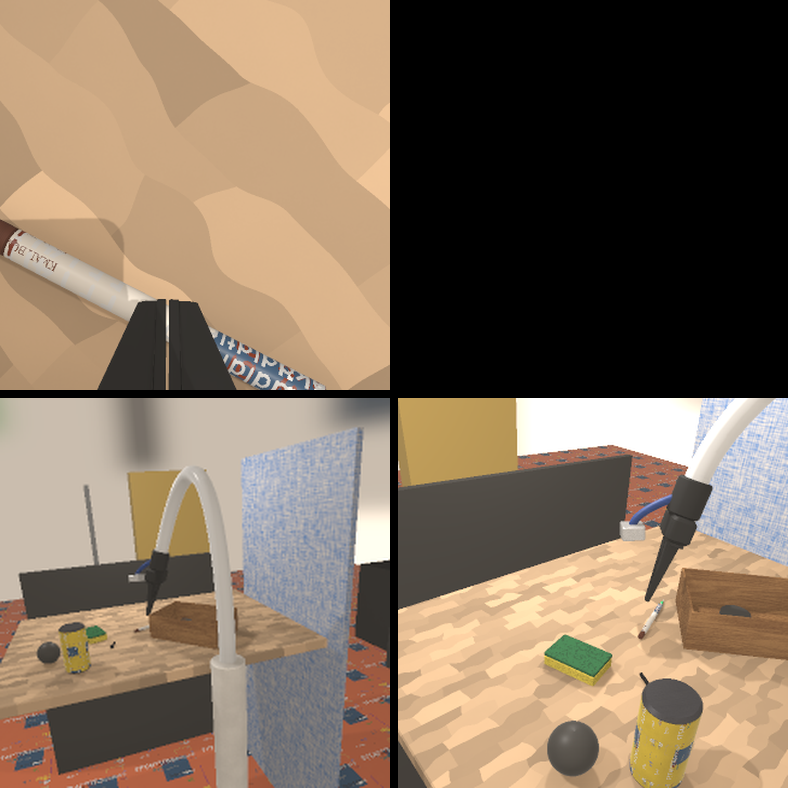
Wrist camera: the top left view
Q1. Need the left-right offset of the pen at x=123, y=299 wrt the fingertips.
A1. Looks like 13 mm to the left.

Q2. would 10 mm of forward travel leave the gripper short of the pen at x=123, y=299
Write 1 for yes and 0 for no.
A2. 1

